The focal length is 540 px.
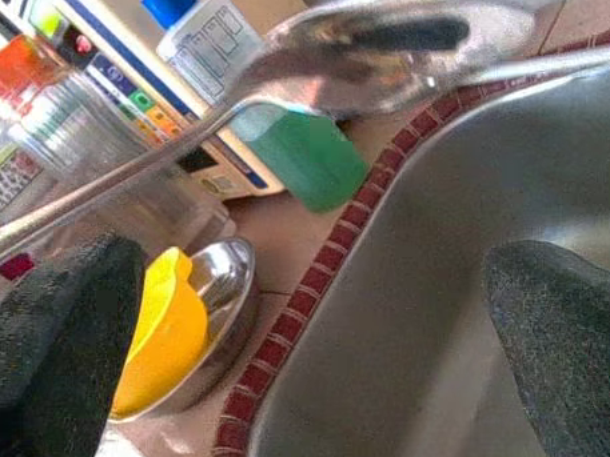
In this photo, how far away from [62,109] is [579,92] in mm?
385

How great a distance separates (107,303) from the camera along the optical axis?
3.21 inches

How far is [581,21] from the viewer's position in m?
0.356

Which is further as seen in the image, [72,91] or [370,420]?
[72,91]

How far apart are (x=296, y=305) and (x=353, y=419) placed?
0.086 meters

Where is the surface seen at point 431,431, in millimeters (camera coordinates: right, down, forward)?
(91, 147, 394)

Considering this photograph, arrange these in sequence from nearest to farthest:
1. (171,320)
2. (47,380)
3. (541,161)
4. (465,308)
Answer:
(47,380), (171,320), (541,161), (465,308)

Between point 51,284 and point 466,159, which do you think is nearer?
point 51,284

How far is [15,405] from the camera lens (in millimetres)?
56

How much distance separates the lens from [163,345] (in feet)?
1.096

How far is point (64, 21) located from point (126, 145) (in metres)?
0.114

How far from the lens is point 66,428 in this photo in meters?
0.066

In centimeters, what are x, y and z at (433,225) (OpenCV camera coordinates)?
(9.8, -0.2, 41.9)

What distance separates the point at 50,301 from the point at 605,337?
0.072m

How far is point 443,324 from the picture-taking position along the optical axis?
1.386ft

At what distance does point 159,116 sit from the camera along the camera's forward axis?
444 millimetres

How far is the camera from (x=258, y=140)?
0.378 metres

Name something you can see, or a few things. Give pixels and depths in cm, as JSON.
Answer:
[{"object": "steel bowl", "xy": [220, 292], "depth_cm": 39.1}, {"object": "long metal ladle", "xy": [374, 40], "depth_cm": 13.6}]
